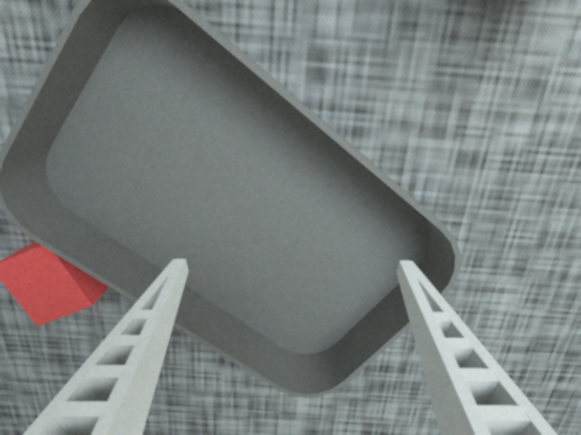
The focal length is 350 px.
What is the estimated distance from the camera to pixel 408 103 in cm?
21.4

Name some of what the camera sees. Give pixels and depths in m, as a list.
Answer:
- tray (216, 194): 0.231 m
- block (48, 284): 0.223 m

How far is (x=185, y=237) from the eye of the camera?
0.24 metres

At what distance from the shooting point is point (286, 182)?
228mm

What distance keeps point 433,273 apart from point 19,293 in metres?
0.26

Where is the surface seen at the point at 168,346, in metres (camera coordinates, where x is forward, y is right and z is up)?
(0.278, -0.096, -0.102)

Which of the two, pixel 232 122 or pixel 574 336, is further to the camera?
pixel 574 336

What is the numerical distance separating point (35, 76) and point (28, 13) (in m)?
0.03

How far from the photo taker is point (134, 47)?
201 mm

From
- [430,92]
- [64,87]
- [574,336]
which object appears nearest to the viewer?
[64,87]

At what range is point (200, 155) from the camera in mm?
222

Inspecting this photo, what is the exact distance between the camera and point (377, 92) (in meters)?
0.21

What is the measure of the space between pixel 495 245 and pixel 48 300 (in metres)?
0.30

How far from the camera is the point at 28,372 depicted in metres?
0.29

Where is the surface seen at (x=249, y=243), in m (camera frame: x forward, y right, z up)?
(0.243, -0.028, -0.018)

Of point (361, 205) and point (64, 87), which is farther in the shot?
point (361, 205)

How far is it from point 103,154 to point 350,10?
6.72 inches

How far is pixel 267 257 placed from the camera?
0.25 meters
